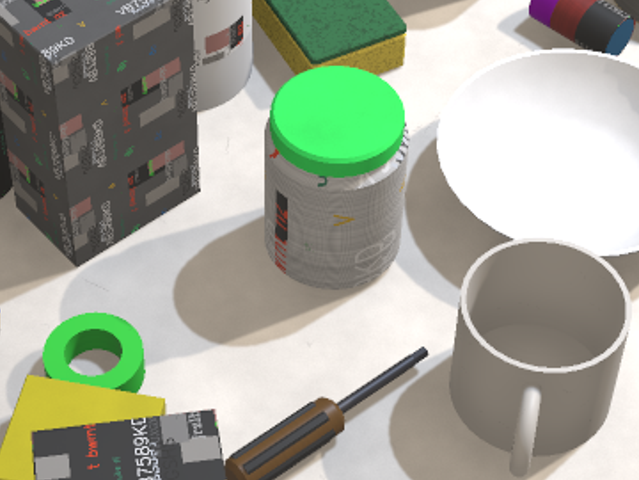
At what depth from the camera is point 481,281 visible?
100.4 cm

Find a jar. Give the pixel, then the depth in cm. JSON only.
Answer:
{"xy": [334, 176], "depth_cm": 99.6}

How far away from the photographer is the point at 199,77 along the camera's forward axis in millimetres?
1138

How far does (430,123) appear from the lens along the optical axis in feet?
3.803

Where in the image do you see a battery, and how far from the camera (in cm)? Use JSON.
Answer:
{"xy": [581, 16], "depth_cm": 118.2}

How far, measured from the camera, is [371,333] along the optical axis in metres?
1.053

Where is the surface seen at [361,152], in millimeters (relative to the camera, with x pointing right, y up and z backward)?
(22, 47, -991)

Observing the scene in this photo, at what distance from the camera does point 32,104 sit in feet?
3.280

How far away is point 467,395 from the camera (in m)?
0.995

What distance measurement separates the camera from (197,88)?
1.145m

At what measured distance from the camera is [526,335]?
104.9cm
